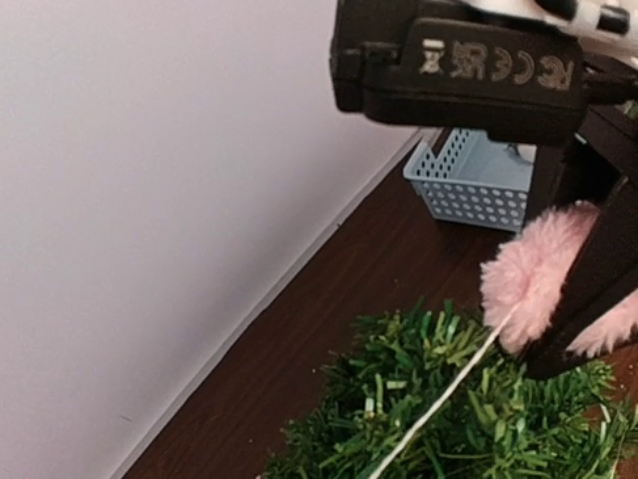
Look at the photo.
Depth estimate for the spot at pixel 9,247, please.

The camera is separated from the spot at pixel 9,247 by 40.2 centimeters.

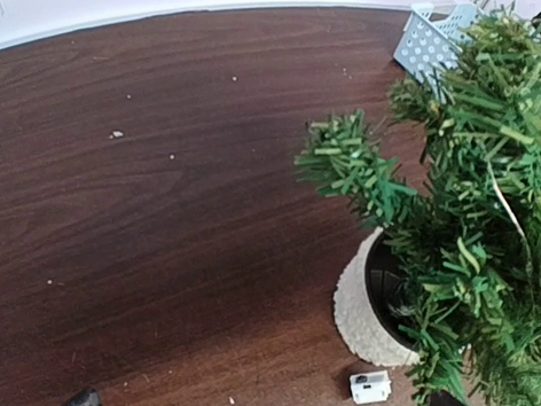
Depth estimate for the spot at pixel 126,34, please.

The camera is separated from the spot at pixel 126,34 by 38.9 centimeters.

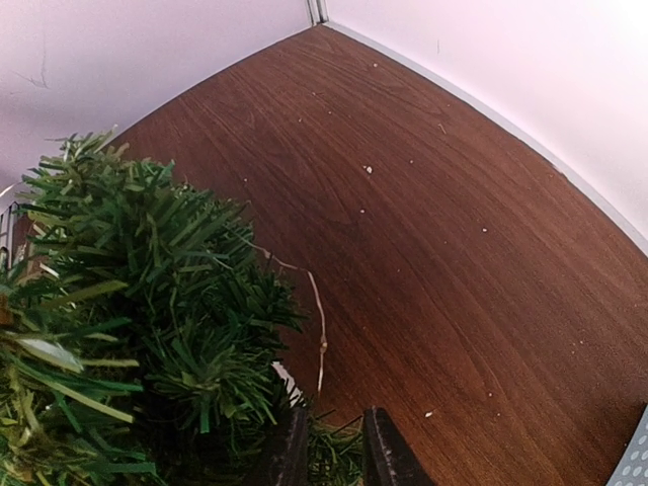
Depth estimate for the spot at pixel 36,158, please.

The camera is separated from the spot at pixel 36,158 by 46.7 centimeters.

